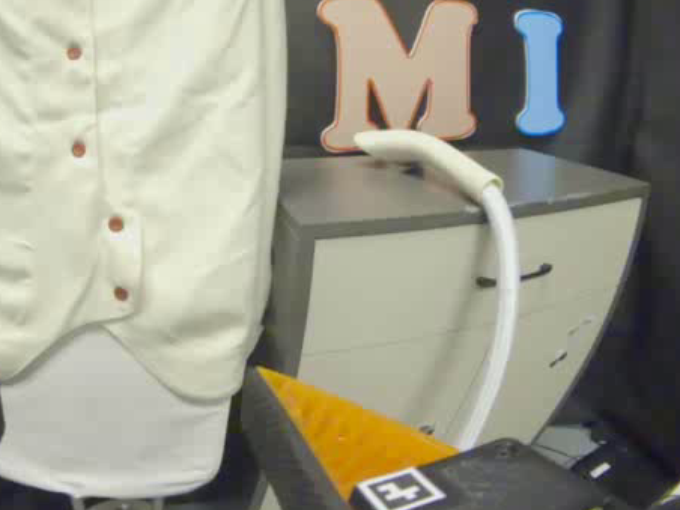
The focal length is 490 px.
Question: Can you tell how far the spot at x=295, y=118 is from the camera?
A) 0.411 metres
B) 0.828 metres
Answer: B

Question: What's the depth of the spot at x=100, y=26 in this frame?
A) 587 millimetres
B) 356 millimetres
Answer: B

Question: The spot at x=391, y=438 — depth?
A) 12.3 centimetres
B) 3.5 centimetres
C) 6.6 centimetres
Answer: A

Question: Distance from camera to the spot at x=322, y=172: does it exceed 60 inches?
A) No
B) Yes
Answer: A

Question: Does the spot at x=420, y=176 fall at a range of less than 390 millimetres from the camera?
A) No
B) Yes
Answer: A

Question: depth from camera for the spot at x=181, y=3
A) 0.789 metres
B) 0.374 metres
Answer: B

